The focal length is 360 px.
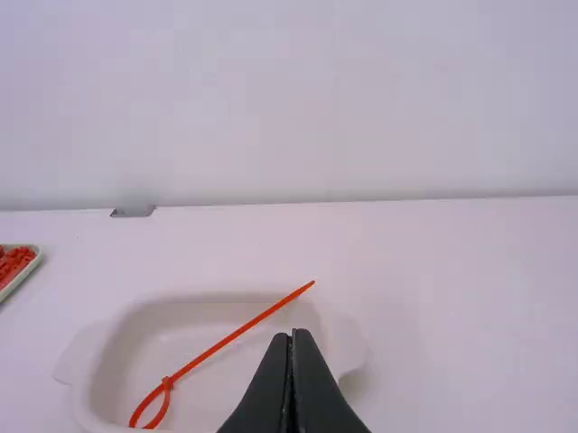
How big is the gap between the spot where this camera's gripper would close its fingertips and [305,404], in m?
0.04

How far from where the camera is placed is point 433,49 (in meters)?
0.49

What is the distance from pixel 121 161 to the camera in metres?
0.56

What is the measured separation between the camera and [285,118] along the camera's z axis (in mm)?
533

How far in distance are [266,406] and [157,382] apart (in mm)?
285

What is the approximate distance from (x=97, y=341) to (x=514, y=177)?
63.4cm

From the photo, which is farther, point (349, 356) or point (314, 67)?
point (314, 67)

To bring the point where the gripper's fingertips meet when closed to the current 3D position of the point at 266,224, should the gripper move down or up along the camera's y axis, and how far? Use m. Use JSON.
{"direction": "up", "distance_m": 0.030}

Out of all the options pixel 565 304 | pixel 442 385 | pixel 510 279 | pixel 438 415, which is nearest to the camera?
pixel 438 415

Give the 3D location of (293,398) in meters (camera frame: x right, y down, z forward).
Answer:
(0.001, 0.034, 0.068)

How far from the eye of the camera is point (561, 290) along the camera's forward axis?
15.49 inches

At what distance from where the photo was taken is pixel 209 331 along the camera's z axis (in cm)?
34.6

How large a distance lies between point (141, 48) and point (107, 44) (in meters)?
0.05

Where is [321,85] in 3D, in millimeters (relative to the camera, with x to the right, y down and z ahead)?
(45, -196, 511)

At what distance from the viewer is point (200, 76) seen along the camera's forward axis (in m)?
0.50

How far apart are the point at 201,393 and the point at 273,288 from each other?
11.1 cm

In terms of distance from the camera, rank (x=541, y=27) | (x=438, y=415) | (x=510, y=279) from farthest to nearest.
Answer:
(x=541, y=27) > (x=510, y=279) > (x=438, y=415)

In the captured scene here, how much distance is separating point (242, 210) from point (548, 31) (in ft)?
1.64

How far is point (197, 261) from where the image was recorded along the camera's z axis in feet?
1.48

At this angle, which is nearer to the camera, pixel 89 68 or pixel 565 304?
pixel 565 304

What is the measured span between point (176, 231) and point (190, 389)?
0.870ft

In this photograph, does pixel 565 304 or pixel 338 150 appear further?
pixel 338 150

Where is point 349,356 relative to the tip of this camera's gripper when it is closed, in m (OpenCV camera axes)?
(0.046, 0.071, 0.180)

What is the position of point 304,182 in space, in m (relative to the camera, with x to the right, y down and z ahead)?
(0.024, -0.062, 0.582)

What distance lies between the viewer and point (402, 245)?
1.548 ft

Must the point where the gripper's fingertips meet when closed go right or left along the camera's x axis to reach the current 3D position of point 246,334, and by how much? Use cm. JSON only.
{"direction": "left", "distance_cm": 4.4}

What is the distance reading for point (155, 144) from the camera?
21.55 inches
